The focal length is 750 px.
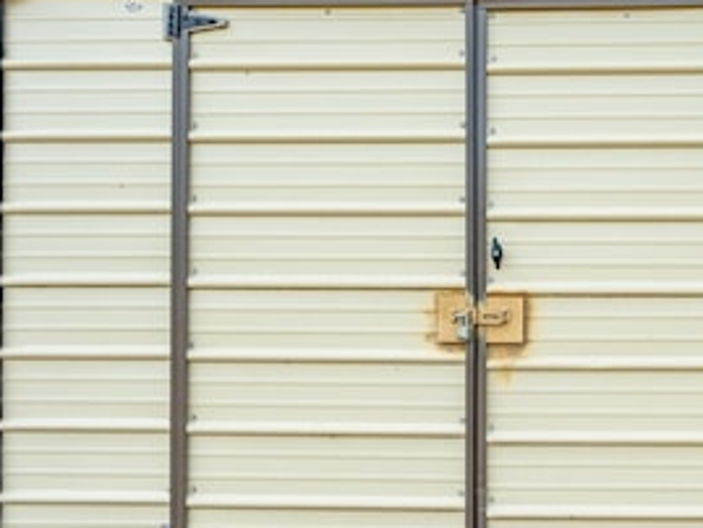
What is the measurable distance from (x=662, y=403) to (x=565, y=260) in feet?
2.18

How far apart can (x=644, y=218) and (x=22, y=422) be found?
2.52m

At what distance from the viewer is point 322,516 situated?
2.98 metres

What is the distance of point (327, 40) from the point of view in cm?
294

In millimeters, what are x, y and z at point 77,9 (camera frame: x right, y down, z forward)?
(-1024, -991, 3109)

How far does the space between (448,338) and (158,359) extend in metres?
1.12

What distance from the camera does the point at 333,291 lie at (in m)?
2.96

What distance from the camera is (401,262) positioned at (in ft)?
9.51

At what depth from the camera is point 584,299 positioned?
9.09ft

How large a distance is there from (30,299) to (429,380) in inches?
61.9

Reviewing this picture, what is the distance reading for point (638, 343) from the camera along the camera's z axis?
273 centimetres

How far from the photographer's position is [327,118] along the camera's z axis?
294 centimetres

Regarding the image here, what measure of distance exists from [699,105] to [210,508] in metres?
2.44

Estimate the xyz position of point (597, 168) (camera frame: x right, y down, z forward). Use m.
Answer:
(0.95, -0.37, 2.74)

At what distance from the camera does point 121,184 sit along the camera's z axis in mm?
3079

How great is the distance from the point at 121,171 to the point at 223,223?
0.44 metres

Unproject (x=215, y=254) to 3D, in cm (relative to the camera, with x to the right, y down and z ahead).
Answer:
(-49, -4, 303)

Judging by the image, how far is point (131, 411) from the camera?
3097 millimetres
